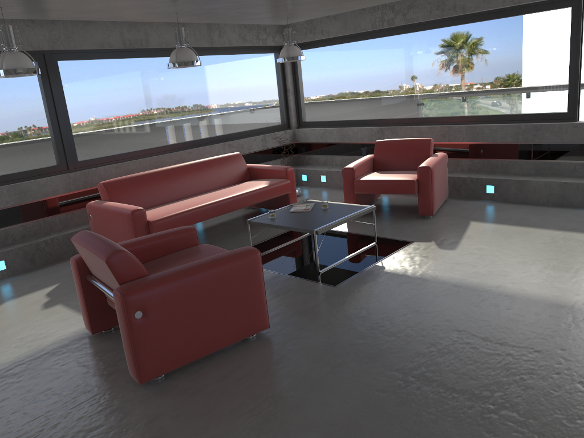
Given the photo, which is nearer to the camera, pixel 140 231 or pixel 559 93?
pixel 140 231

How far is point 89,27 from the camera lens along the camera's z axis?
6402mm

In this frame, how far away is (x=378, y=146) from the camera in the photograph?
7.17m

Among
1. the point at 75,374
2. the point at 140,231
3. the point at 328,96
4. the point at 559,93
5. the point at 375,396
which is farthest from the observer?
the point at 328,96

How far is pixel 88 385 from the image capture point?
3.33 meters

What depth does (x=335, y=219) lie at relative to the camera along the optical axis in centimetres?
508

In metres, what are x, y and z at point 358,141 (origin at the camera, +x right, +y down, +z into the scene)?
(1.12, -1.31, 8.51)

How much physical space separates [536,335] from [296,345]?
5.30ft

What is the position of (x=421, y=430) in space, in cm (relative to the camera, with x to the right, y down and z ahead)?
(66, 109, 259)

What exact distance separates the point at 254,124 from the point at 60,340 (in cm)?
564

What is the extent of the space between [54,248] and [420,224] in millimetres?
4384

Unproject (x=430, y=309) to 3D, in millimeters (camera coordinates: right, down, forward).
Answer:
(1063, 699, 3887)

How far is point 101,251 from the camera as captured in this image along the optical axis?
3.25 metres

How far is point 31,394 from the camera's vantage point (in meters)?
3.28

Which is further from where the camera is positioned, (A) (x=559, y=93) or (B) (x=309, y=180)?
(B) (x=309, y=180)

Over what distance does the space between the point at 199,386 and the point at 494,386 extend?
176 cm

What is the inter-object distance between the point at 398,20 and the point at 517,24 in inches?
66.1

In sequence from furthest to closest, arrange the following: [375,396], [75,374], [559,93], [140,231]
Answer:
[559,93] > [140,231] > [75,374] > [375,396]

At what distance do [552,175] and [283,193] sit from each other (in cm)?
353

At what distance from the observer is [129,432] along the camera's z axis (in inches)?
111

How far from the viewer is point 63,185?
6358 millimetres

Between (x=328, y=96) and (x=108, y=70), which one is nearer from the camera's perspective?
(x=108, y=70)

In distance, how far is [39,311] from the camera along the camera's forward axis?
183 inches
